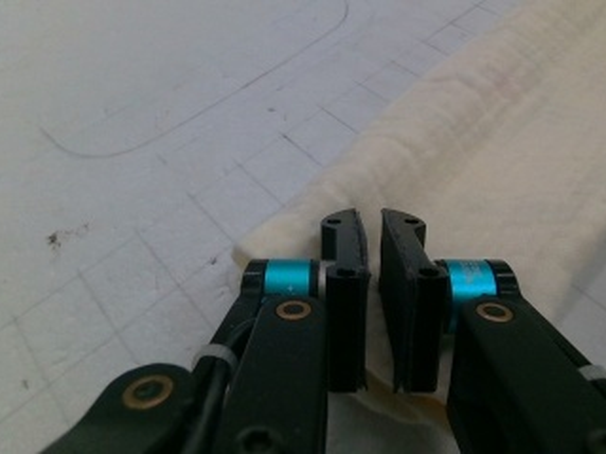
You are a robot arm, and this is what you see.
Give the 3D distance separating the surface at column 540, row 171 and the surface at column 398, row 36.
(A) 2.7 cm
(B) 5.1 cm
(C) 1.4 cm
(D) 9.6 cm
(D) 9.6 cm

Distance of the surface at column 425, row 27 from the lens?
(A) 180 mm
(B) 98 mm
(A) 180 mm

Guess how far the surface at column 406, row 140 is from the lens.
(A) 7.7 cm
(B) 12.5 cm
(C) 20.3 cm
(B) 12.5 cm

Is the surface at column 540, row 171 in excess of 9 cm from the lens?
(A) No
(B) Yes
(B) Yes

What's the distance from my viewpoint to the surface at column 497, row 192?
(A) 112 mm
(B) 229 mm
(A) 112 mm

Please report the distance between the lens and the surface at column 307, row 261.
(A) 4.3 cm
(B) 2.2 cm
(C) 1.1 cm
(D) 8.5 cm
(D) 8.5 cm

